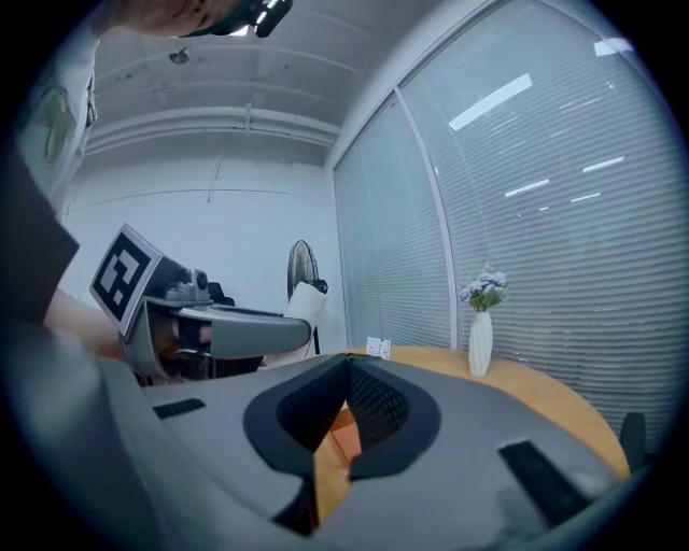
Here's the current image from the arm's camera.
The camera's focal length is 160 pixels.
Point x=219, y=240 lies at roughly 1.36 m from the camera.
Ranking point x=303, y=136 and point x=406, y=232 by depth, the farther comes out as point x=303, y=136.
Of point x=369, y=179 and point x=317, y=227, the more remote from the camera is point x=317, y=227.
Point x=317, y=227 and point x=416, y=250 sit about 1.24 m from each other.
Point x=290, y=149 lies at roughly 1.78 m from the camera.
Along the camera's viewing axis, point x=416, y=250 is 0.83 m out.
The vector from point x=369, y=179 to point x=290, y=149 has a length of 1.45 m.
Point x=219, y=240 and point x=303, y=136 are 1.45 m apart.
